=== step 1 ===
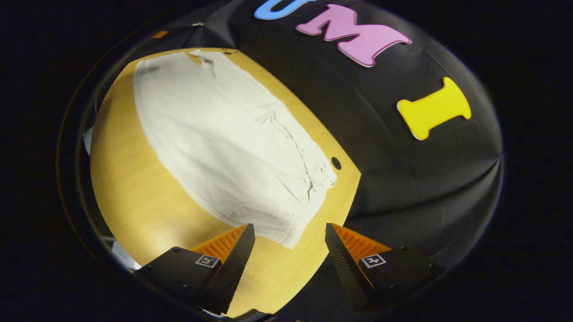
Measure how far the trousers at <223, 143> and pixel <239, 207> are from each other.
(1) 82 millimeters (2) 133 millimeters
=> 2
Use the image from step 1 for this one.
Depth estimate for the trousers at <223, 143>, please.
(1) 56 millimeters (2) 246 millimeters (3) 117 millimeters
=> 2
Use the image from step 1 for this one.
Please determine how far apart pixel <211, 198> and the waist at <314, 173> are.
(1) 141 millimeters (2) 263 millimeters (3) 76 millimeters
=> 2
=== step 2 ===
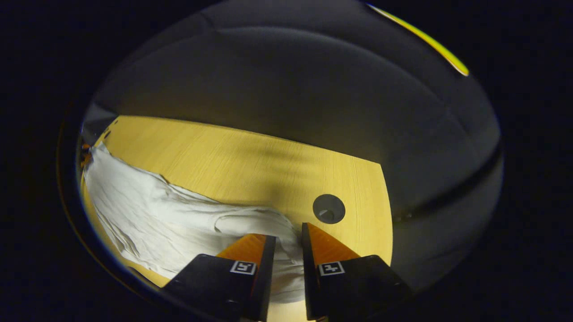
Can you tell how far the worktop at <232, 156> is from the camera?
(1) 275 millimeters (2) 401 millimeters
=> 1
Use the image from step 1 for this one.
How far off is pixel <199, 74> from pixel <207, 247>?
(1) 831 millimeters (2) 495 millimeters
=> 2
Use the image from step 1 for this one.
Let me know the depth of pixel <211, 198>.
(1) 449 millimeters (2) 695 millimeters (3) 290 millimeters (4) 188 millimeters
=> 4
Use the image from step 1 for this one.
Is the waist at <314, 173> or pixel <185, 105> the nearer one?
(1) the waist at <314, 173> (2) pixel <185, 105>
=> 2
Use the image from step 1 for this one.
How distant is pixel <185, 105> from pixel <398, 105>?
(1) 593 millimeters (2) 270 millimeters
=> 1
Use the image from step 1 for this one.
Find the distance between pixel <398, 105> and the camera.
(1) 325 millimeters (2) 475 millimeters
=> 1
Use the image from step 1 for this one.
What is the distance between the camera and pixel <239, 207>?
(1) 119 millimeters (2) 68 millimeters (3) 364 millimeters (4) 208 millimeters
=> 4
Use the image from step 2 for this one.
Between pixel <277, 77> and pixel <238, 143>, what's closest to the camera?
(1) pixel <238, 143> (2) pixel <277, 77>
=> 2
